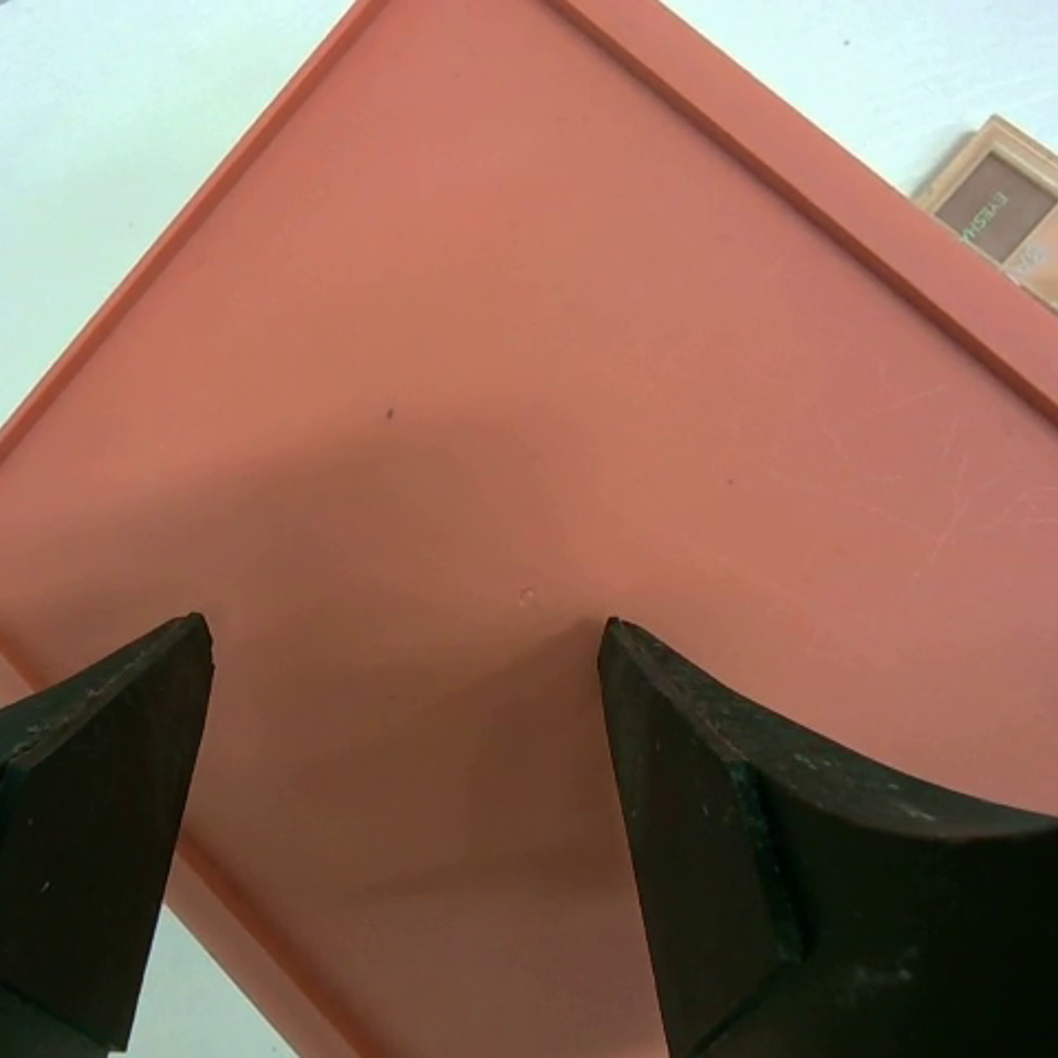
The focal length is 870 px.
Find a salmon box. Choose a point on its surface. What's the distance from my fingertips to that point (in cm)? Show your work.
Where the fingertips would meet: pixel (403, 637), depth ~ 14.9 cm
Salmon box: pixel (567, 331), depth ~ 15.3 cm
Ahead = object depth - fingertip depth = 15.3 - 14.9 = 0.4 cm
Right of the fingertips ~ 2.9 cm
Down from the fingertips ~ -5.4 cm
Straight-line distance = sqrt(ahead**2 + right**2 + down**2) = sqrt(0.4**2 + 2.9**2 + (-5.4)**2) = 6.1 cm
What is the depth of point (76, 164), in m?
0.330
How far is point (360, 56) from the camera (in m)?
0.162
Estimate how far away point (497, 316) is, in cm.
15.6
